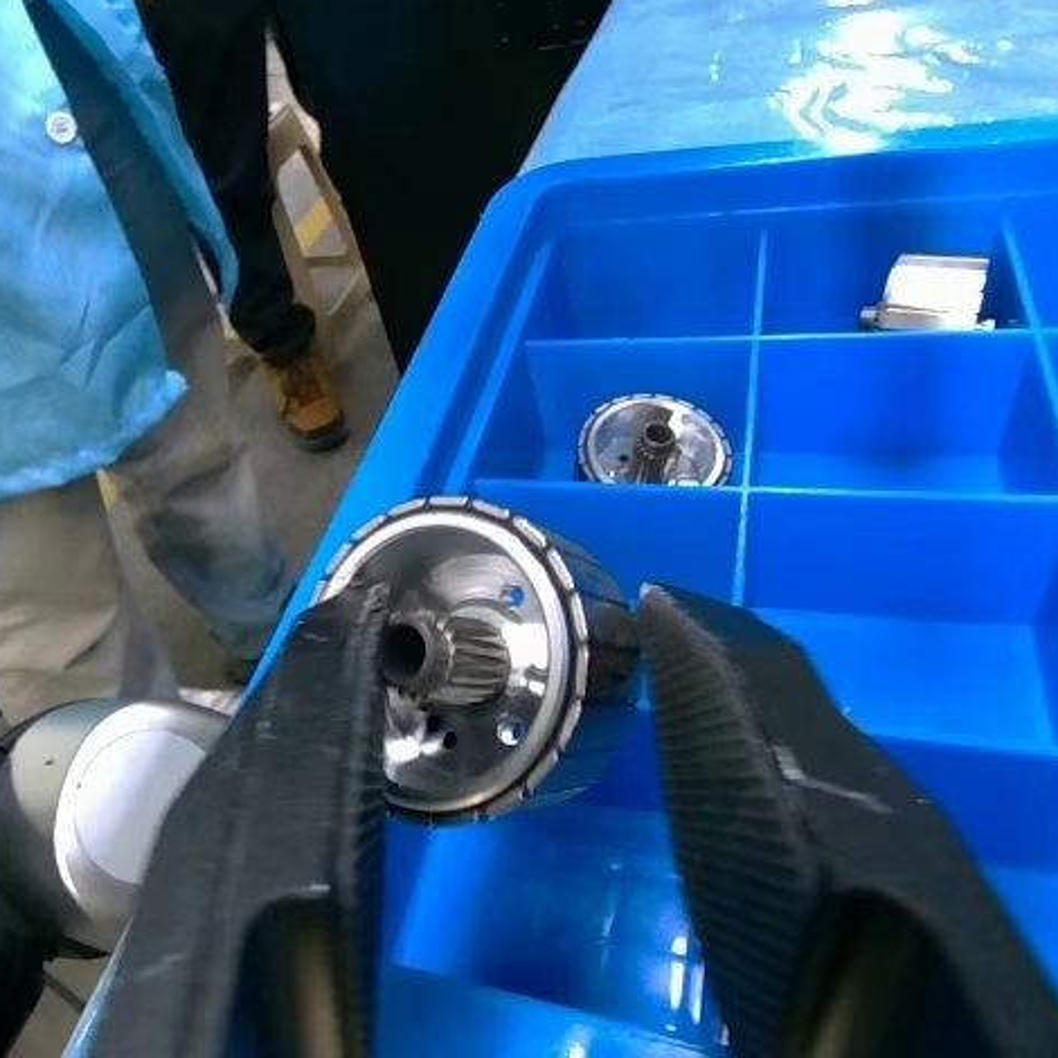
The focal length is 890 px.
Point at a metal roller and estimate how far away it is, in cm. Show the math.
Position in the image: (507, 640)
Edge pixels: (435, 498), (544, 801)
Apparent size = √((544 - 435)² + (801 - 498)²) = 322 px
True size ≈ 3.6 cm
Distance from the camera = focal length · true size / apparent size = 890 · 3.6 / 322 = 10.0 cm
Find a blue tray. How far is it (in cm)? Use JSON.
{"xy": [908, 518], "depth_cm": 16.0}
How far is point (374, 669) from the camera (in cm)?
8.1
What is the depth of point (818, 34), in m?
0.412
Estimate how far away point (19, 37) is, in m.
0.509
